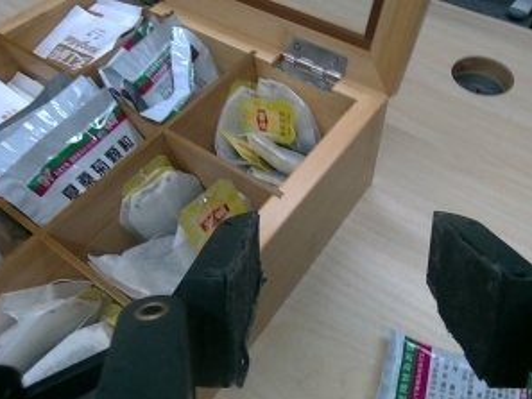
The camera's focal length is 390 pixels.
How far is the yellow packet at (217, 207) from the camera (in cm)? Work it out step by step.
Actual size: about 2.8 cm
Endpoints: (186, 233), (238, 191)
Apparent size = sqrt((238 - 186)^2 + (233 - 191)^2) = 67 px
Distance from the camera = focal length * actual size / apparent size = 390 * 2.8 / 67 = 16.3 cm
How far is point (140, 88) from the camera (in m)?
0.191
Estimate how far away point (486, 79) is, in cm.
32.7
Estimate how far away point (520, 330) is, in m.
0.071
